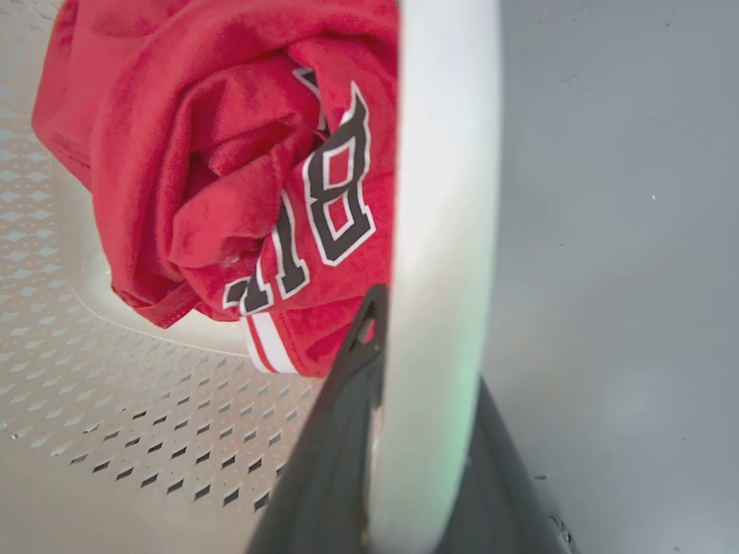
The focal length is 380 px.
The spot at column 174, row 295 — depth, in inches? Around 6.9 inches.
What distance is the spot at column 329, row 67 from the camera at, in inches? Around 5.2 inches.
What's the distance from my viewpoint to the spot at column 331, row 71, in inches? Around 5.2 inches.
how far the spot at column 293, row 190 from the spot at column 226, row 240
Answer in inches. Around 1.2 inches.
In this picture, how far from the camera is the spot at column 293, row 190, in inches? Around 5.7 inches.
